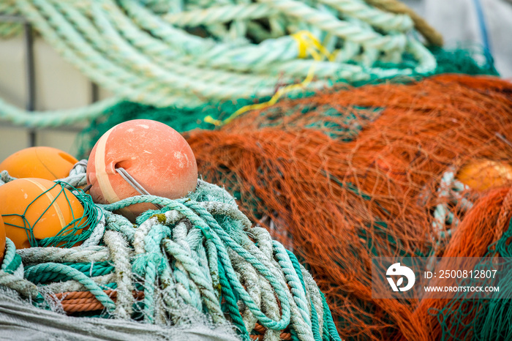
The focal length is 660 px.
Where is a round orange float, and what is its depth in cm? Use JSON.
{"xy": [141, 163], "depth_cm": 109.3}
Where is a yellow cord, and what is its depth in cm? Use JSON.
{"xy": [303, 51], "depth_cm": 205.0}
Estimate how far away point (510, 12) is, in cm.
272.3
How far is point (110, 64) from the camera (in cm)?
210.5
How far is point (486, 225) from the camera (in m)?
1.288
